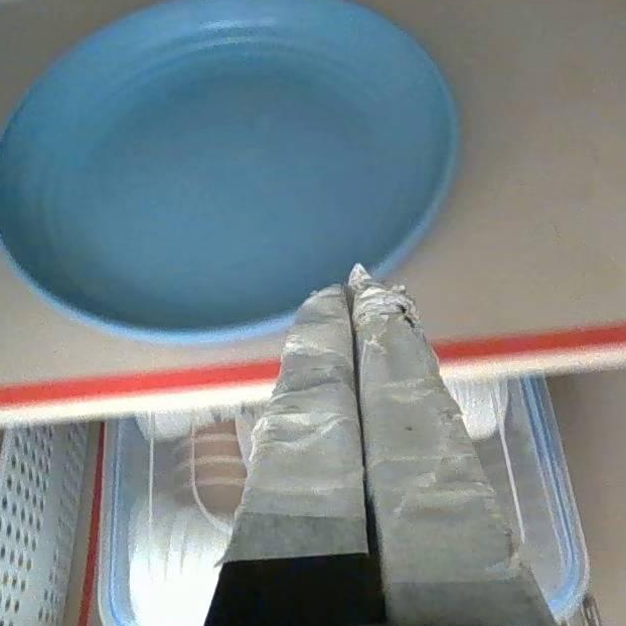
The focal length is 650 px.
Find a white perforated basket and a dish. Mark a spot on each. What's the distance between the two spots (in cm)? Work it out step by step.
White perforated basket: at (17, 546), depth ≈ 51.4 cm
Dish: at (225, 159), depth ≈ 30.6 cm
Difference across the image ≈ 31.5 cm
Depth difference = 51.4 − 30.6 = 20.8 cm
Distance = √(difference across the image² + depth difference²) = √(31.5² + 20.8²) = 37.7 cm
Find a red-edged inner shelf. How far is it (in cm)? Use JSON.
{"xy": [607, 265], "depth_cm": 25.3}
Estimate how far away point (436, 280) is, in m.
0.258
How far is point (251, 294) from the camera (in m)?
0.260
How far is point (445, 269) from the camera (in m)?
0.260
